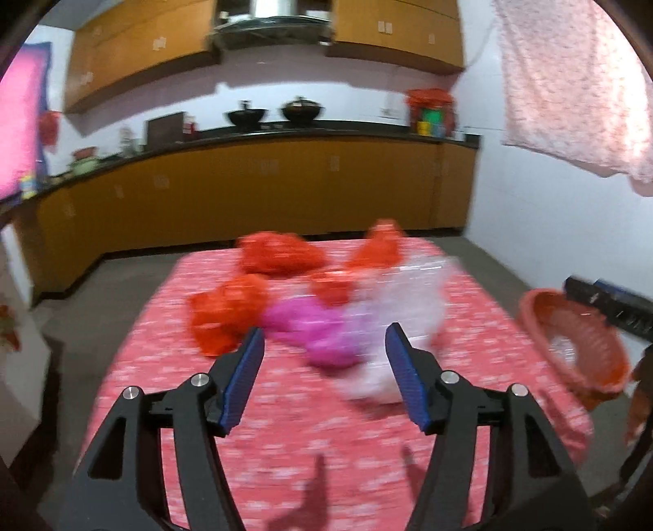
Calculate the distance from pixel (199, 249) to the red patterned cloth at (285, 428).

68.6 in

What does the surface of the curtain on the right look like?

It is pale pink with a small mottled pattern all over.

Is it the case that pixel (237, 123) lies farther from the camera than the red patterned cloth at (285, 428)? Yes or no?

yes

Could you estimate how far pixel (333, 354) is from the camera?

9.0 in

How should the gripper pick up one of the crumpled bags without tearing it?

Pinch a bunched part gently

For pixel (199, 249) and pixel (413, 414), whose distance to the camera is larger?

pixel (199, 249)

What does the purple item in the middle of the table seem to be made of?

Thin, crinkly plastic

